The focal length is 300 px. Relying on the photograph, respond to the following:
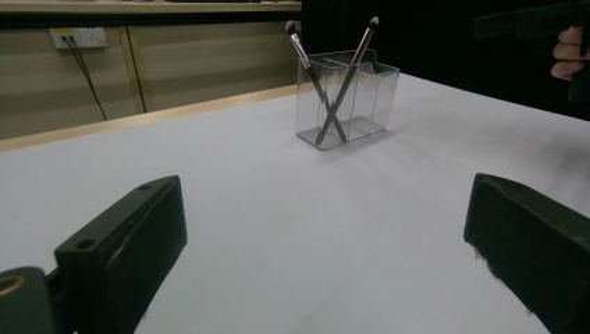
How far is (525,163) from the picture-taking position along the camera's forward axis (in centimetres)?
36.6

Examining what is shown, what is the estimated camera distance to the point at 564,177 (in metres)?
0.342

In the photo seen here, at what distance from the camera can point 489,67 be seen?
3.163ft

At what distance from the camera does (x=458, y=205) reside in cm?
28.9

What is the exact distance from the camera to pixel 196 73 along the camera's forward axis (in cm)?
151.0

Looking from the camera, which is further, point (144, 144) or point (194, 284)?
point (144, 144)

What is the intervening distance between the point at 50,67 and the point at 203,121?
109.8 centimetres

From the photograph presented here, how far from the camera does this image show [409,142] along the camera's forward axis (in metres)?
0.402

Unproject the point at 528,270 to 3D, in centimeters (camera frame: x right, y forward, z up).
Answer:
(5.7, 7.3, -2.5)

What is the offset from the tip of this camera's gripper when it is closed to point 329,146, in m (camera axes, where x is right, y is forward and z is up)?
(0.032, 0.258, 0.033)

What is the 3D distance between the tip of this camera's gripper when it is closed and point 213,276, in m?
0.132

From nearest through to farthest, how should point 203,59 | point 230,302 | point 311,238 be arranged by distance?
1. point 230,302
2. point 311,238
3. point 203,59

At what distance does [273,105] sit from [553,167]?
38.4 cm

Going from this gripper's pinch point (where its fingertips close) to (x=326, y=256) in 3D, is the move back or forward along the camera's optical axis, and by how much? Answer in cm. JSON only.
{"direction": "forward", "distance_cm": 11.3}

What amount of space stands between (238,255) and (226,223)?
0.125 ft

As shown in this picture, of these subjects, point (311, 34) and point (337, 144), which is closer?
point (337, 144)

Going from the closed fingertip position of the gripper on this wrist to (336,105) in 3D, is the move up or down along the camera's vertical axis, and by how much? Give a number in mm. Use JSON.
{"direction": "up", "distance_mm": 78}

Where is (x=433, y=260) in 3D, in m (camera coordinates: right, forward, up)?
(0.105, 0.228, -0.071)

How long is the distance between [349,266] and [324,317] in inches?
1.83

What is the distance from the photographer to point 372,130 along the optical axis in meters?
0.409

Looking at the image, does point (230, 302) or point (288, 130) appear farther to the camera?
point (288, 130)

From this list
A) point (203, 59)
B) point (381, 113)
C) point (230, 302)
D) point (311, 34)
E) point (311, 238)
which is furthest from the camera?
point (203, 59)

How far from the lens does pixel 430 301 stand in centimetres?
19.8

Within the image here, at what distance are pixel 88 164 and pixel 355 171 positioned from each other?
0.285m

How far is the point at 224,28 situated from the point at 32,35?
0.762 m

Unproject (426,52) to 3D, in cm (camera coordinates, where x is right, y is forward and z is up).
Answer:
(49.7, 113.9, 43.7)

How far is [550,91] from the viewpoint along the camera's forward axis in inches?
33.14
